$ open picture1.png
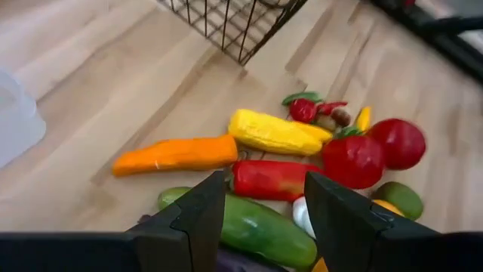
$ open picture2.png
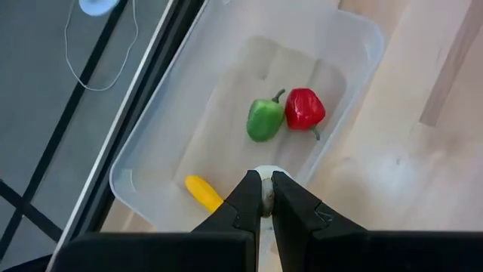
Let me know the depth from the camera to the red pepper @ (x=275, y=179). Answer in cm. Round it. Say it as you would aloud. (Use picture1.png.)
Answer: twenty-five centimetres
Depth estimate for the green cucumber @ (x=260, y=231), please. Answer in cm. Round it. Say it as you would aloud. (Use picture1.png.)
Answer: twenty-two centimetres
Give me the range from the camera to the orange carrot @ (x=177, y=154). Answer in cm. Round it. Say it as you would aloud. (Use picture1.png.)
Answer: twenty-four centimetres
